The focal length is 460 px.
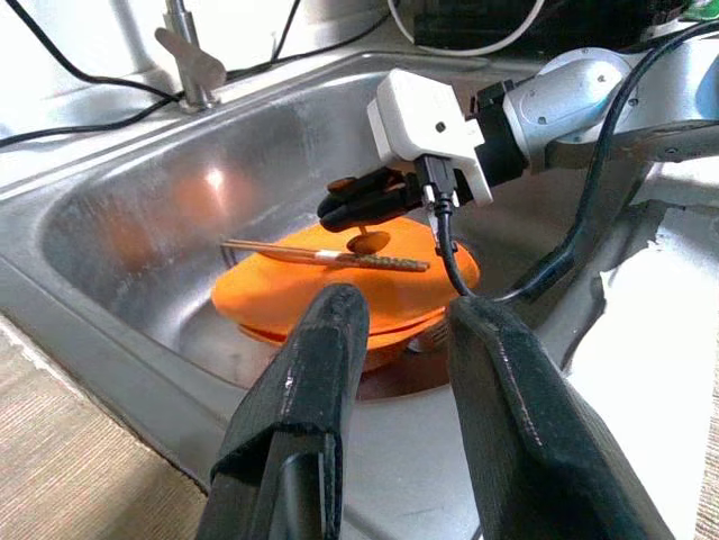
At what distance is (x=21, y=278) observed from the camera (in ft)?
0.828

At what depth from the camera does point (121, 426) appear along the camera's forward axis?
6.71 inches

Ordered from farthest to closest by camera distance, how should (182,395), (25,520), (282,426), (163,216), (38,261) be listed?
(163,216), (38,261), (182,395), (25,520), (282,426)

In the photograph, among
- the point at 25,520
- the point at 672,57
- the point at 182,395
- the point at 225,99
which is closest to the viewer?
the point at 25,520

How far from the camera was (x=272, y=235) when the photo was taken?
0.534 m

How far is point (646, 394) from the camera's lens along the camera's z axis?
0.161 metres

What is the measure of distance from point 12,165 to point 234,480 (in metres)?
0.442

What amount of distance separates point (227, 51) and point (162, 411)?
1.618 ft

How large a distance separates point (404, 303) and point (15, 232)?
10.68 inches

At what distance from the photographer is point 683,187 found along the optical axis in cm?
26.3

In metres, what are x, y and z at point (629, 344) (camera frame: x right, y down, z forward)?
(0.104, 0.028, 0.177)

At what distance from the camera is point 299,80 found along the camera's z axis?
533 mm

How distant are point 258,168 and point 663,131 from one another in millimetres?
382

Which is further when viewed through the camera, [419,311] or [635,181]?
[419,311]

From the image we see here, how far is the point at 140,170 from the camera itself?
390mm

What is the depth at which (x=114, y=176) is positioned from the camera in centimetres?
37.2

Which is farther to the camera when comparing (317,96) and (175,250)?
(317,96)

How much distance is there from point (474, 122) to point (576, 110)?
5.5cm

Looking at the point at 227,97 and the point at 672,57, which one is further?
the point at 227,97

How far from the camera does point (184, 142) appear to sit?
1.378ft

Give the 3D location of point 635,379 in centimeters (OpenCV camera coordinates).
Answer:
(10.0, 3.9, 16.5)

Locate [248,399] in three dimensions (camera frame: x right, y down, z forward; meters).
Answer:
(-0.018, 0.019, 0.069)

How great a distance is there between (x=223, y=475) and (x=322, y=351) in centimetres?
2.3
